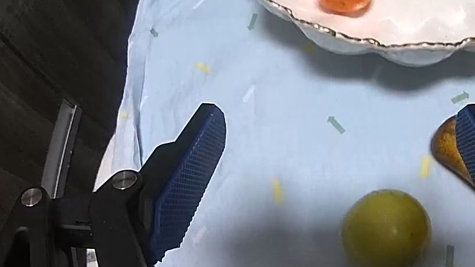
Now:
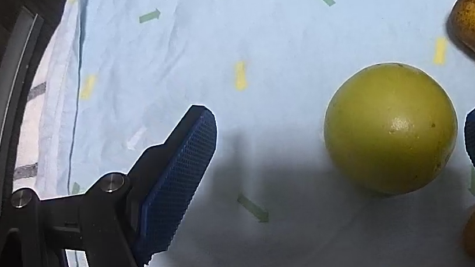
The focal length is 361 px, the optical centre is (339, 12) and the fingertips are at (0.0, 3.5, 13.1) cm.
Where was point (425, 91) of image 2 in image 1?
[410, 210]
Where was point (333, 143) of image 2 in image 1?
[348, 245]
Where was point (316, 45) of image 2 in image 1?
[332, 168]
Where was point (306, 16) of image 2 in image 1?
[324, 143]
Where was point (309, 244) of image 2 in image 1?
out of view
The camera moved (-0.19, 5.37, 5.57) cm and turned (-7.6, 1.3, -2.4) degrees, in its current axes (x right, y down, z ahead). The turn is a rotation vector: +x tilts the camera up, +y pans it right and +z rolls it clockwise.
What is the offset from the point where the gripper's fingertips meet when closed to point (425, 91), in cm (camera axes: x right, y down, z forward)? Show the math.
In image 1: (410, 210)
Lens distortion: too large to triangulate
Depth ~ 11.6 cm
Right of the camera = (x - centre x) * depth / focal length = (425 - 339) * 11.6 / 361 = 2.8 cm
Down from the camera = (y - centre y) * depth / focal length = (91 - 12) * 11.6 / 361 = 2.5 cm
From the fingertips = (right, down, depth) - fingertips = (2.8, 2.5, 11.6) - (0.0, 3.5, 13.1) = (2.8, -1.0, -1.5) cm
Would the fingertips close on that exact spot? maybe
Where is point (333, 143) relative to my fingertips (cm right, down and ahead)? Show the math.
In image 1: (348, 245)
Lens distortion: too large to triangulate
Depth ~ 11.6 cm
Right of the camera ~ -0.2 cm
Down from the camera ~ 4.4 cm
From the fingertips = (right, down, depth) - fingertips = (-0.2, 4.4, 11.6) - (0.0, 3.5, 13.1) = (-0.2, 0.9, -1.5) cm
Would the fingertips close on that exact spot? yes
